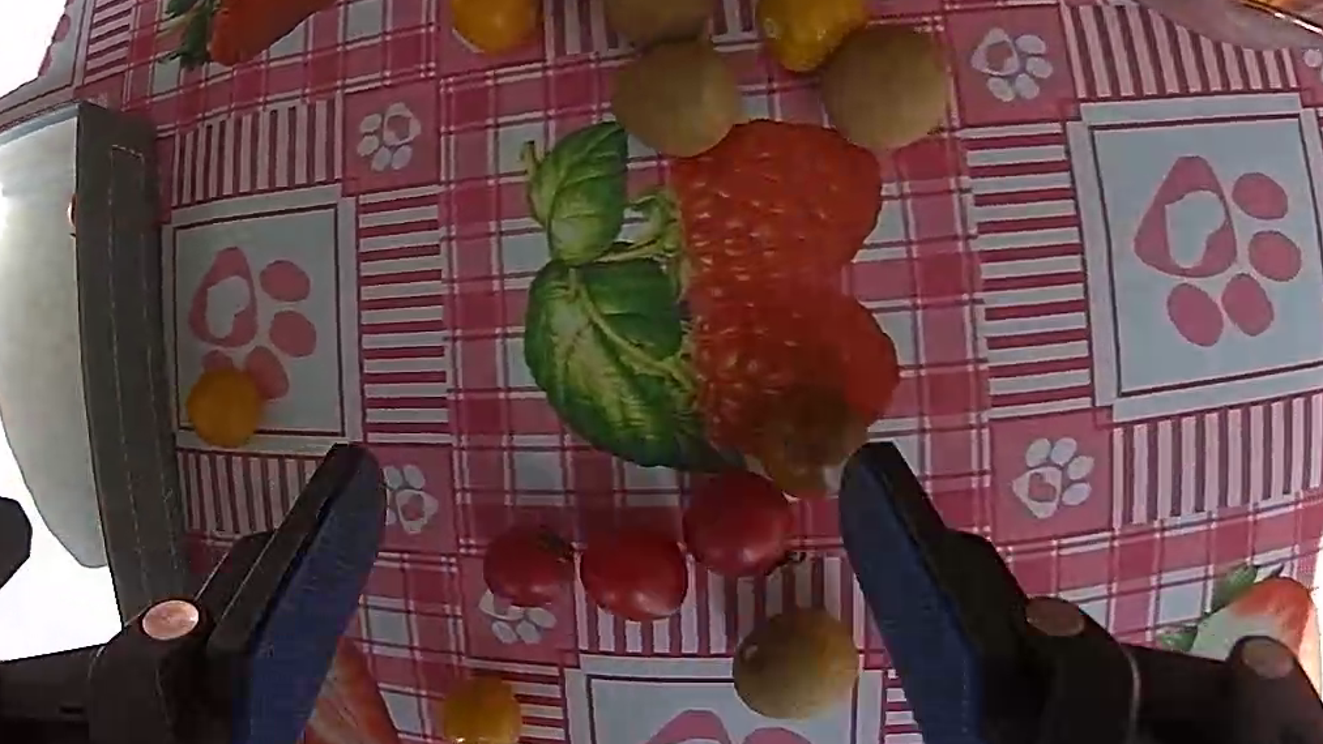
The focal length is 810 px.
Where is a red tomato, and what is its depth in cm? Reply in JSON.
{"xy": [742, 525], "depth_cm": 15.4}
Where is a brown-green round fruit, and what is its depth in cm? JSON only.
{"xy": [799, 661], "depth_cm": 14.5}
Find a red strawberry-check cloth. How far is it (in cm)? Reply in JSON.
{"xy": [1199, 325], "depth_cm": 14.7}
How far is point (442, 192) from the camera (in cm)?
19.8
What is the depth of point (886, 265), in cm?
16.9
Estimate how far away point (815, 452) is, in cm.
15.3
